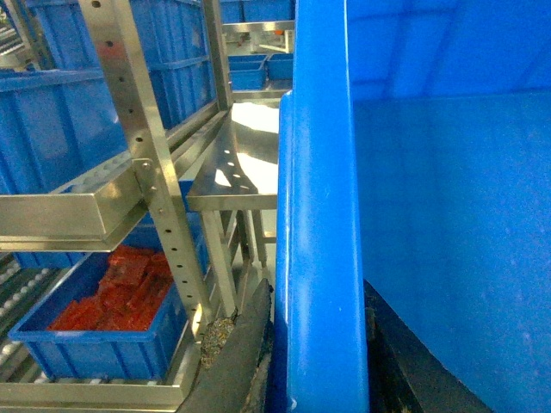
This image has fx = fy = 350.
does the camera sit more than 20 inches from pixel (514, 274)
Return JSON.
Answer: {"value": false}
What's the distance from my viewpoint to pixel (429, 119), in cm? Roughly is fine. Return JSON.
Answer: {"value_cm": 27}
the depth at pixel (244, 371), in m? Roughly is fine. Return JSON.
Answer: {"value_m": 0.07}
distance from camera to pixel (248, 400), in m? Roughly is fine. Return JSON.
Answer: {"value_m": 0.06}
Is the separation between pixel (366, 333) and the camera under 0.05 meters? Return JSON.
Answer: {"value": false}
